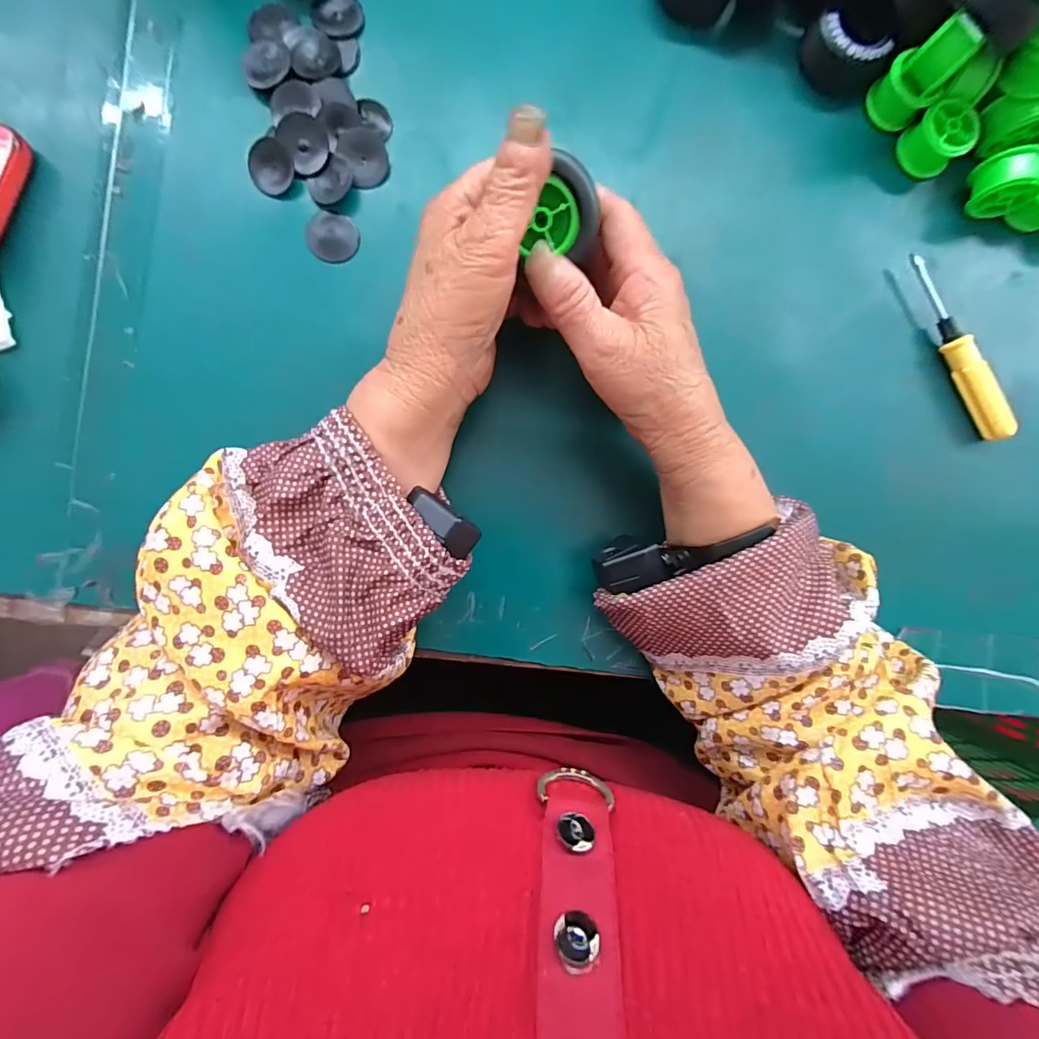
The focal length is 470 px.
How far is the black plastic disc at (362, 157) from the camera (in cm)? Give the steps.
Edge pixels: (362, 124), (362, 189)
Physical size ≈ 3.7 cm
Size in the image = 189 − 124 = 65 px
Distance from the camera = focal length × physical size ÷ size in the image = 470 × 3.7 ÷ 65 = 26.8 cm
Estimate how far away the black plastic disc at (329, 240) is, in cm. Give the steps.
Edge pixels: (305, 237), (360, 237)
Physical size ≈ 3.1 cm
Size in the image = 360 − 305 = 55 px
Distance from the camera = focal length × physical size ÷ size in the image = 470 × 3.1 ÷ 55 = 26.5 cm
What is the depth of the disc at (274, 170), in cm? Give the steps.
Edge pixels: (271, 136), (271, 197)
Physical size ≈ 3.4 cm
Size in the image = 197 − 136 = 61 px
Distance from the camera = focal length × physical size ÷ size in the image = 470 × 3.4 ÷ 61 = 26.2 cm
